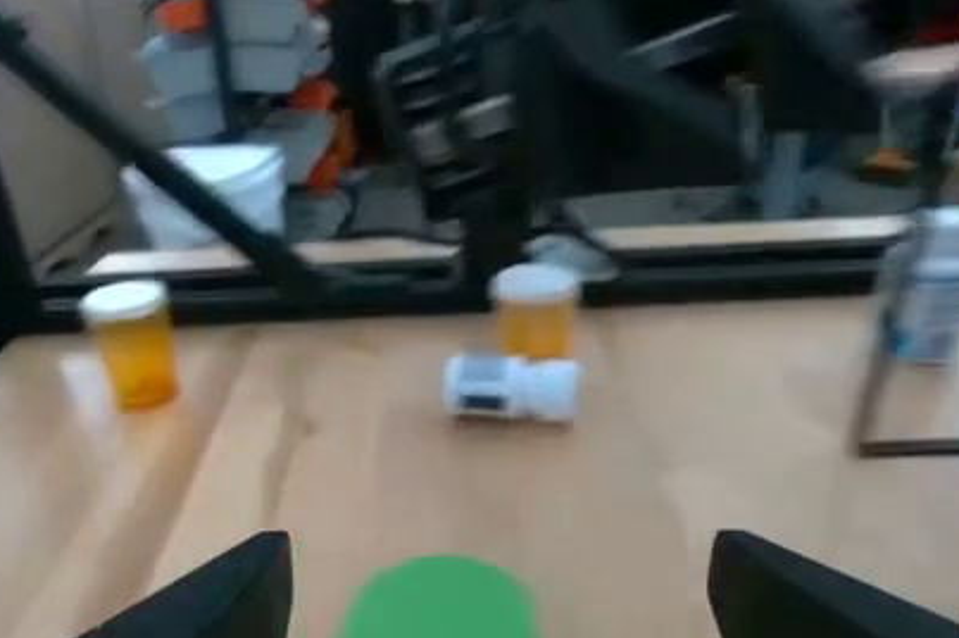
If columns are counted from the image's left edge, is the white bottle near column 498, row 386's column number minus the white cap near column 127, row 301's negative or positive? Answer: positive
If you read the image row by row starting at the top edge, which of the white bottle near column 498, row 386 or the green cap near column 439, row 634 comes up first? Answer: the white bottle
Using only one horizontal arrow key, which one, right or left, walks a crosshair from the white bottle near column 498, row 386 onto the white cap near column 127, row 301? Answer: left
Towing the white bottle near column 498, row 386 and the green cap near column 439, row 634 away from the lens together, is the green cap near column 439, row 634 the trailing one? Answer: yes
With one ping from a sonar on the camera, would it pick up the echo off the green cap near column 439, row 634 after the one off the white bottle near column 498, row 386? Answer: no
